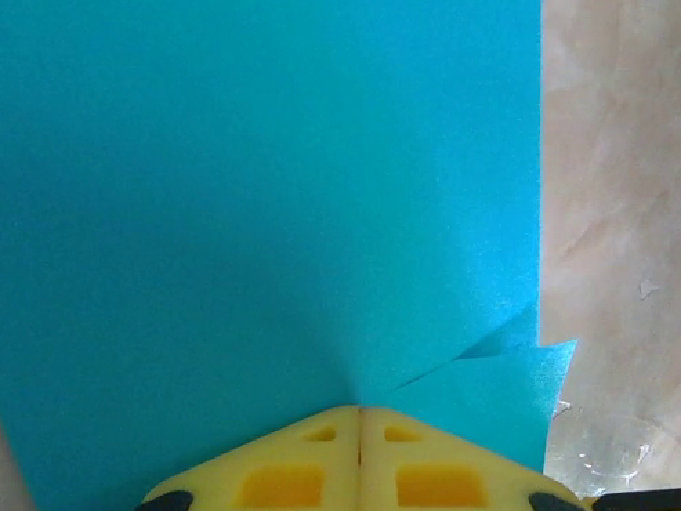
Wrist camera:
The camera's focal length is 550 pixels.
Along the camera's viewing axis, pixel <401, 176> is 3.5 inches out.
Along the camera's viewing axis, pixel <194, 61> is 2.5 inches out.
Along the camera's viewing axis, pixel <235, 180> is 2.8 inches out.
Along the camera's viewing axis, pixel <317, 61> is 2.9 inches out.
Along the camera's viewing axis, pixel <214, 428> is 3.1 inches out.
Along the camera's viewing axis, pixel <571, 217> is 5.0 inches out.
